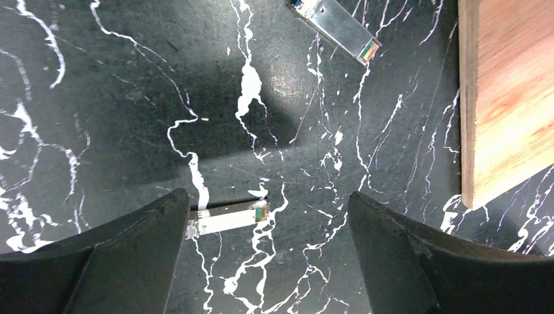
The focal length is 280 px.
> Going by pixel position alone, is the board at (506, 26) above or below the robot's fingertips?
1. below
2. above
2
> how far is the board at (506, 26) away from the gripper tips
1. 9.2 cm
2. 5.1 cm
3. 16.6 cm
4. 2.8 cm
3
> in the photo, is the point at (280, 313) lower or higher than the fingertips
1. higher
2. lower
2
